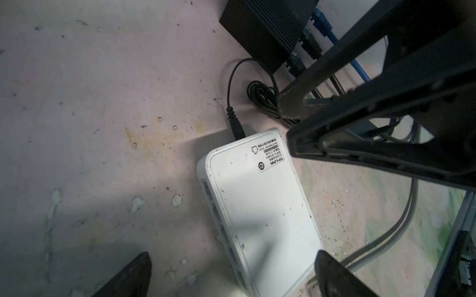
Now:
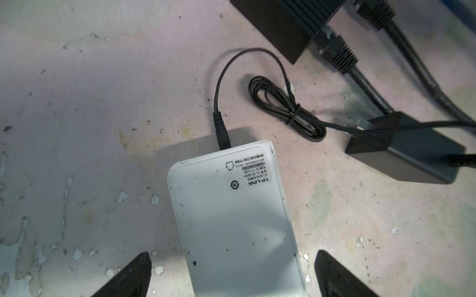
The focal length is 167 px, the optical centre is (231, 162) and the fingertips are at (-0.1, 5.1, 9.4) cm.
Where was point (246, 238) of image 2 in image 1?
[277, 210]
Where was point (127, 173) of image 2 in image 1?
[140, 175]
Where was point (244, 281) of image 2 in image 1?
[284, 249]
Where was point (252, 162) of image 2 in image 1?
[269, 145]
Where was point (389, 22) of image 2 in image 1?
[320, 55]
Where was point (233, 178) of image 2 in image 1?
[259, 160]
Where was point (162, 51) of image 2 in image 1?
[165, 51]
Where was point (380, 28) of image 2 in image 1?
[314, 58]
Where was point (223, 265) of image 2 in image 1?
[266, 240]
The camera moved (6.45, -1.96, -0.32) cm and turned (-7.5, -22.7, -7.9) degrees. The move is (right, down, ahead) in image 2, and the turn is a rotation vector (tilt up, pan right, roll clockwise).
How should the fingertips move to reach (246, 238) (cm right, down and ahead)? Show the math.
Same point in image 1: (277, 210)
Lens distortion: small
Corrected for the turn = (277, 210) rotated by (7.5, 22.7, 7.9) degrees = (351, 206)
Shift in x = 351 - 246 = 105 px
Pixels from centre = 351 - 231 = 120 px
Depth = (focal length * move right - pixels from centre * move ahead) / shift = (167 * 6.45 - 120 * (-0.32)) / 105 = (1077.15 - (-38.4)) / 105 = 1115.55 / 105 = 10.6 cm
Right of the camera: about 0.9 cm
Down from the camera: about 4.5 cm
From the fingertips = (right, down, depth) - fingertips = (0.9, 4.5, 10.6) - (-0.1, 5.1, 9.4) = (1.0, -0.6, 1.2) cm
Between the fingers? maybe
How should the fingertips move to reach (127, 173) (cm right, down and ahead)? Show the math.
Same point in image 1: (140, 175)
Lens distortion: small
Corrected for the turn = (140, 175) rotated by (7.5, 22.7, 7.9) degrees = (214, 146)
Shift in x = 214 - 127 = 87 px
Pixels from centre = 214 - 231 = -17 px
Depth = (focal length * move right - pixels from centre * move ahead) / shift = (167 * 6.45 - (-17) * (-0.32)) / 87 = (1077.15 - 5.44) / 87 = 1071.71 / 87 = 12.3 cm
Right of the camera = (x - centre x) * depth / focal length = (127 - 231) * 12.3 / 167 = -7.7 cm
Down from the camera = (y - centre y) * depth / focal length = (173 - 162) * 12.3 / 167 = 0.8 cm
From the fingertips = (right, down, depth) - fingertips = (-7.7, 0.8, 12.3) - (-0.1, 5.1, 9.4) = (-7.6, -4.3, 2.9) cm
Between the fingers? no
